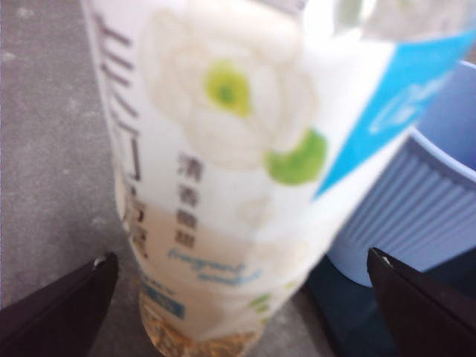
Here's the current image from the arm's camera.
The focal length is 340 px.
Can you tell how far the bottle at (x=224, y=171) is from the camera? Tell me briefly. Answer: Somewhere near 5.0 centimeters.
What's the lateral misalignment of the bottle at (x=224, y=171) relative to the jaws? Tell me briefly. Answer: Something like 0.4 centimeters left.
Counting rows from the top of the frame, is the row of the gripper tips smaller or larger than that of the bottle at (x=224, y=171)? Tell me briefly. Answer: The row number is larger for the gripper tips.
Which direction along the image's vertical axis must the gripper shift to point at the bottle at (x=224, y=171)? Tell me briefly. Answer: Nudge it up.
